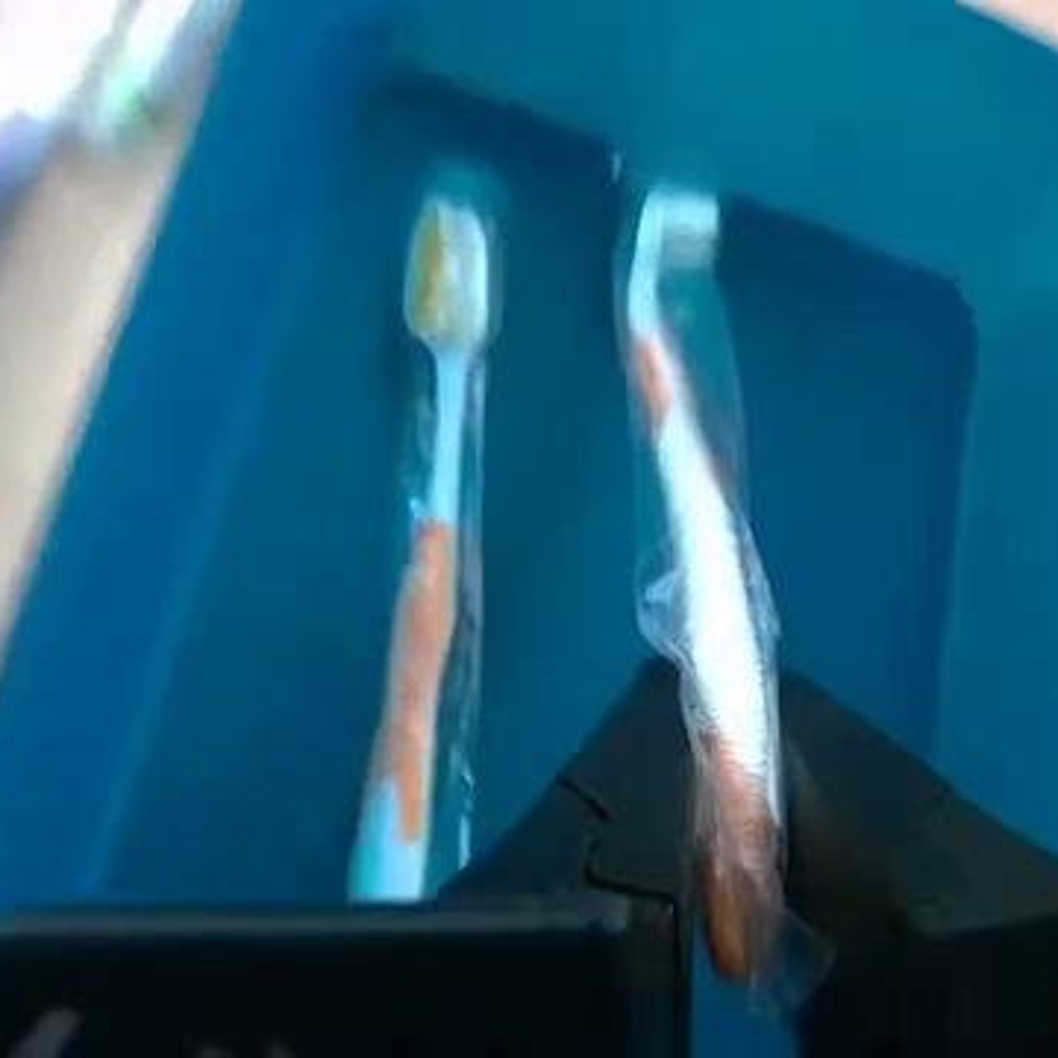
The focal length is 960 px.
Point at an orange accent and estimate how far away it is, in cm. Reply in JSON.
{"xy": [427, 601], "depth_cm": 18.4}
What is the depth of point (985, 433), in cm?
23.6
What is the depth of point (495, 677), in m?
0.191
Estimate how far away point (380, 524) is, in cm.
18.9
